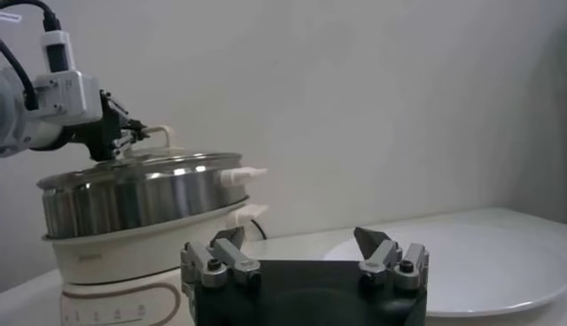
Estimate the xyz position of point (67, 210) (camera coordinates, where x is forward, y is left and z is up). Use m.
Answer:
(0.334, 0.251, -0.050)

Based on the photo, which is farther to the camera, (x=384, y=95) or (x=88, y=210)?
(x=384, y=95)

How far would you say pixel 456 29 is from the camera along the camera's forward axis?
0.72 metres

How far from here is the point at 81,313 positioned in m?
0.34

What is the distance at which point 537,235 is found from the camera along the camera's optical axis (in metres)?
0.53

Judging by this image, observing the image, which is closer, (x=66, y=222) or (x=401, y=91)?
(x=66, y=222)

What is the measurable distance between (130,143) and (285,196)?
0.42 m

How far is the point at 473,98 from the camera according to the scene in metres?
0.73

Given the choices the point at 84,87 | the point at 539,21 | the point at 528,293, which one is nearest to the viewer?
the point at 84,87

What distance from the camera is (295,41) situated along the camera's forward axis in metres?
0.75

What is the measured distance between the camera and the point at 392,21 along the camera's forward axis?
726mm

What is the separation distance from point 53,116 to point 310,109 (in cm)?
57.1

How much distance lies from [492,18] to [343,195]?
1.873 ft

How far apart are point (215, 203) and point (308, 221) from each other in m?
0.41

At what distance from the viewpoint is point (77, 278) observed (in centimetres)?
34.5

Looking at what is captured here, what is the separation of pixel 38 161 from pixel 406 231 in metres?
1.01

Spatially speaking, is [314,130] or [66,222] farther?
[314,130]

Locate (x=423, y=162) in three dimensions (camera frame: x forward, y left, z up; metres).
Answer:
(0.747, -0.347, 0.010)

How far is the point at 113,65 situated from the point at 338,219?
28.54 inches

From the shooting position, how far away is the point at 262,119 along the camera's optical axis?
2.515 feet

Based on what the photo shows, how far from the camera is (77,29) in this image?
2.554 feet

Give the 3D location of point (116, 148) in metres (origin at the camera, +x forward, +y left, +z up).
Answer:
(0.394, 0.230, 0.024)

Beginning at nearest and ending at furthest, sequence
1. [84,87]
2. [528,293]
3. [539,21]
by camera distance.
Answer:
[84,87], [528,293], [539,21]
